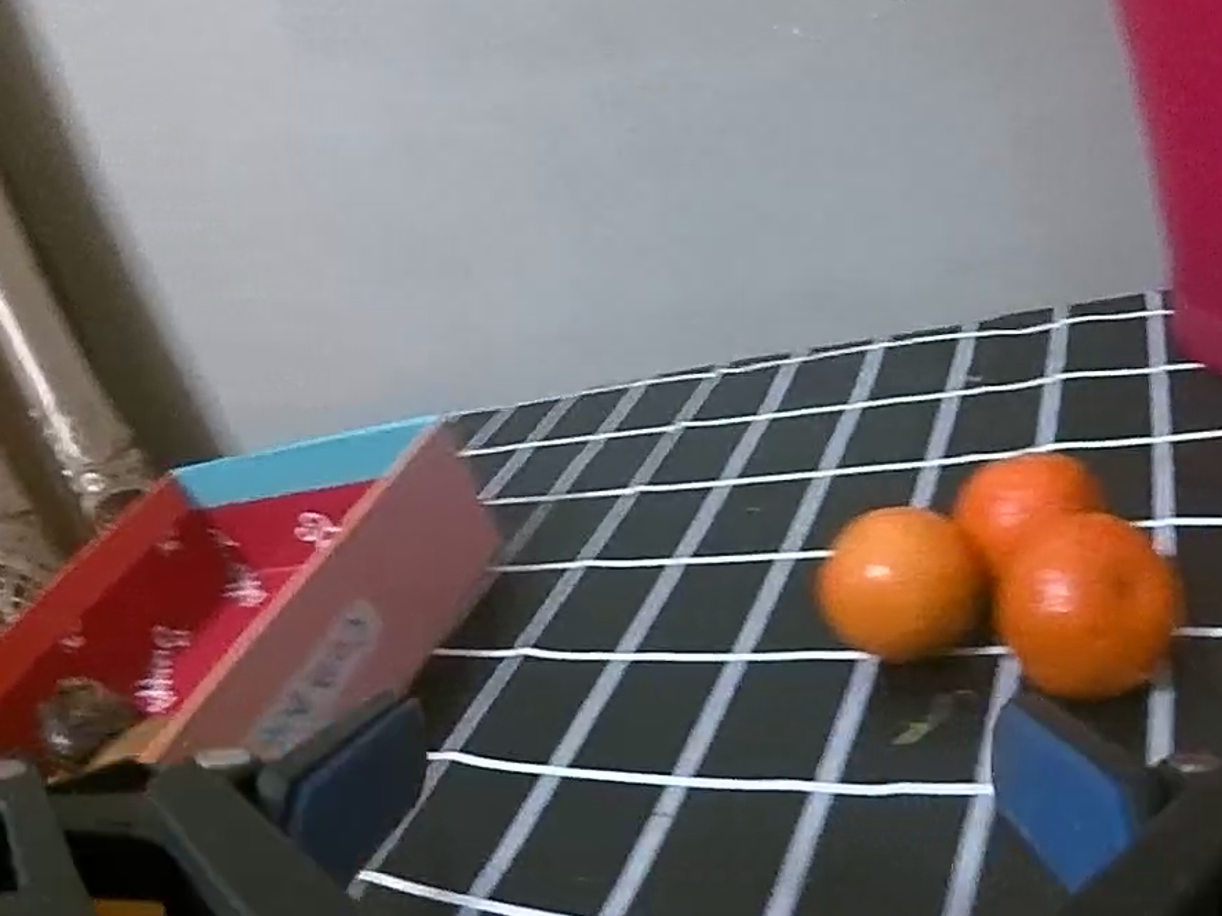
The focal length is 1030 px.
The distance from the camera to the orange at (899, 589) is 24.3 cm.
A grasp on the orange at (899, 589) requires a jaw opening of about 4.0 cm.
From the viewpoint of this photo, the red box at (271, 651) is 27.0 cm away.
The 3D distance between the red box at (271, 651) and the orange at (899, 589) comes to 17.4 cm.
